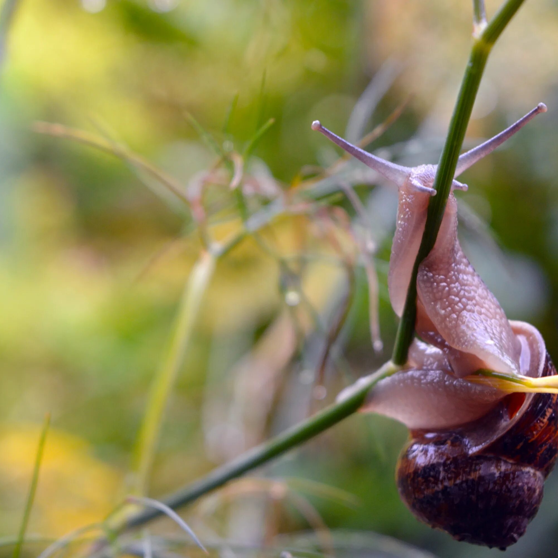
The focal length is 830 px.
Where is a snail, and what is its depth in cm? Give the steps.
Position in the image: (433, 395)
Edge pixels: (423, 167), (496, 546)
Span in pixels = sqrt((496 - 423)**2 + (546 - 167)**2) = 386 px
True span ~ 5.1 cm
Depth = focal length * true span / span in pixels = 830 * 5.1 / 386 = 11.0 cm
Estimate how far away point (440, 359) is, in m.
0.11
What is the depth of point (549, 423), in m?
0.11
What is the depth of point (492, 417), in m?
0.11
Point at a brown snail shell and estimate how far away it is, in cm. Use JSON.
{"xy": [485, 469], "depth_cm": 10.8}
